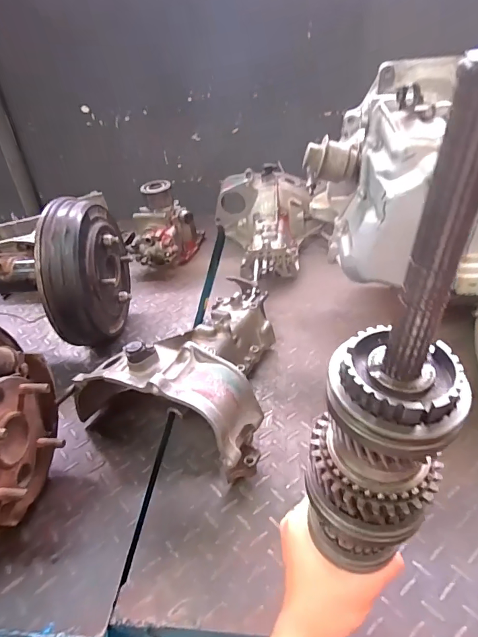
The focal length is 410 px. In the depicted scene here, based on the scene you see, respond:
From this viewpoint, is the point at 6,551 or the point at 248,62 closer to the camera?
the point at 6,551

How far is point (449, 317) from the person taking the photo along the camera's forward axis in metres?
0.676

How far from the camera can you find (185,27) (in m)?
2.069

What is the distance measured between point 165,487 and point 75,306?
1.049ft

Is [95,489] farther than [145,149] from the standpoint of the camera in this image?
No

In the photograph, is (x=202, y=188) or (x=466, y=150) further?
(x=202, y=188)

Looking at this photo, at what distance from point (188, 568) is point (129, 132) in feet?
7.976

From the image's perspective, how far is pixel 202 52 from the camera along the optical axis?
2.114 meters

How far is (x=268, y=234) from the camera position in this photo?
0.941 metres

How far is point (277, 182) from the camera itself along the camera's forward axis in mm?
1052

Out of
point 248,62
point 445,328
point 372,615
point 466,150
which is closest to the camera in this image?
point 466,150

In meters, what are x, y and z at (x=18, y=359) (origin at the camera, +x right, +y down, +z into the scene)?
(-0.279, 0.052, 0.520)

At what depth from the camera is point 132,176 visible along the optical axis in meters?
2.464

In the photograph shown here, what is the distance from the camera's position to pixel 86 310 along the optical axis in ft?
2.223

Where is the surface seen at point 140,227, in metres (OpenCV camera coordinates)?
(-0.239, -0.221, 0.995)

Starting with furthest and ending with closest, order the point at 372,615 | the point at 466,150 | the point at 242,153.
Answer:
the point at 242,153 → the point at 372,615 → the point at 466,150

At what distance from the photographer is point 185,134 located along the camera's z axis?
233.5 centimetres

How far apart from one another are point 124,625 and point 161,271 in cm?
73.4

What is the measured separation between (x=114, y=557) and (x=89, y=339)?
359 millimetres

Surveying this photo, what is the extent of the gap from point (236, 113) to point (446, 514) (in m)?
2.215

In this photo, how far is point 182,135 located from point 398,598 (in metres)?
2.391

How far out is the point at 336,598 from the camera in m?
0.305

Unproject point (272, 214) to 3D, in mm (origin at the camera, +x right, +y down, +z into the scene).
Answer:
(83, -258, 1018)
